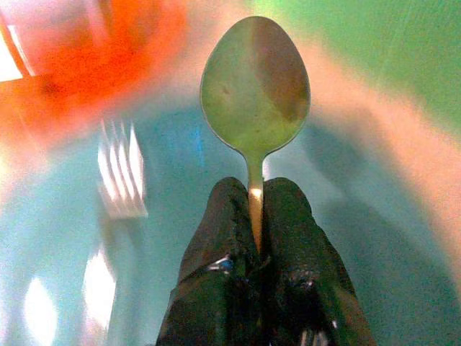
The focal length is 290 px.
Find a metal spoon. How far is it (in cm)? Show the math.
Location: (256, 78)
Opposite edges: (222, 140), (309, 104)
Apparent span = √((309 − 222)² + (140 − 104)²) = 94 px
Real span ≈ 3.9 cm
Depth = focal length × real span / apparent span = 290 × 3.9 / 94 = 12.0 cm
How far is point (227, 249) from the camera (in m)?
0.061
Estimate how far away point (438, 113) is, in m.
0.176
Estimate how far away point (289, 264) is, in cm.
6.0
